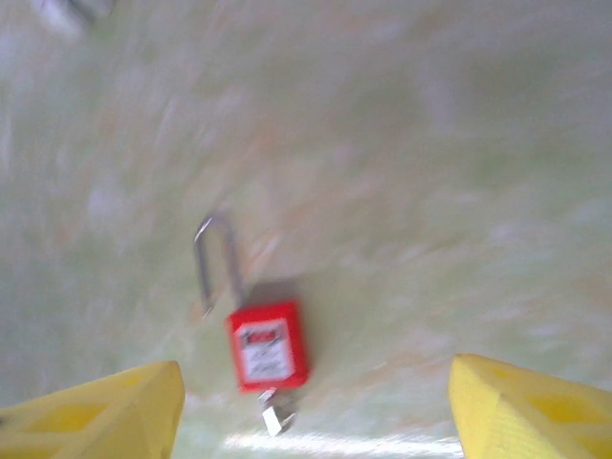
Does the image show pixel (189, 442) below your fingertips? Yes.
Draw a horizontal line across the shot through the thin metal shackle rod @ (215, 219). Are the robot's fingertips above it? No.
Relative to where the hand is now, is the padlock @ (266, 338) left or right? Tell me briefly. Measured against the claw, the padlock @ (266, 338) lies left.
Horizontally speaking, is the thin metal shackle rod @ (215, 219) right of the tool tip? no
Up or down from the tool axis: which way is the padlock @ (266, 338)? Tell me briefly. Move down.
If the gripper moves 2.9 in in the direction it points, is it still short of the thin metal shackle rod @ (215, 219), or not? yes
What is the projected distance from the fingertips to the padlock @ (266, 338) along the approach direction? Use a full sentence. Along the gripper's pointing direction, the padlock @ (266, 338) lies ahead of the fingertips by 3.6 in.
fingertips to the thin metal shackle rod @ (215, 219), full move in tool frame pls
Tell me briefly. Go 2.4 in left, 0.8 in down and 5.8 in forward.
